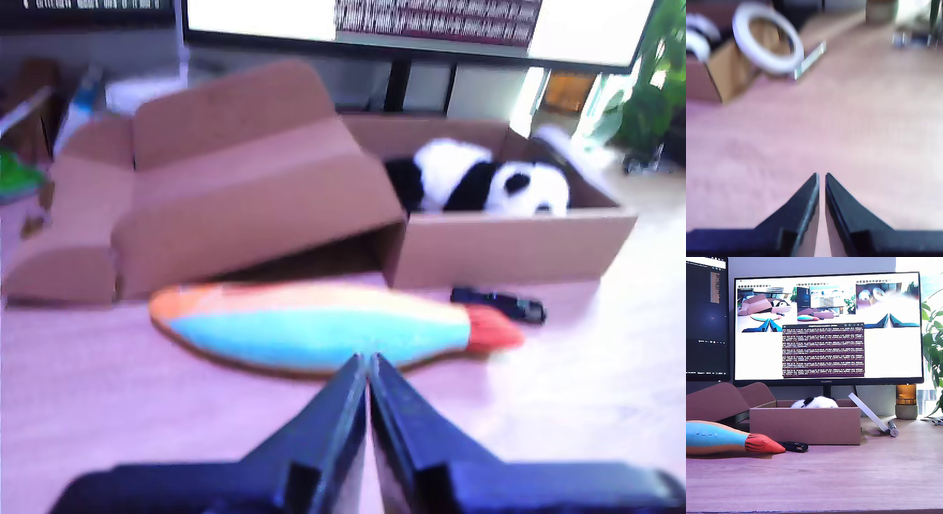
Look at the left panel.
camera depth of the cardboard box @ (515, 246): 37.1 centimeters.
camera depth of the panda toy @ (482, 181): 40.7 centimeters.
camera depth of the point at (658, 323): 38.5 centimeters.
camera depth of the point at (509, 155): 55.0 centimeters.
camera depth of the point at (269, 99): 45.7 centimeters.
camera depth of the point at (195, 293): 29.0 centimeters.
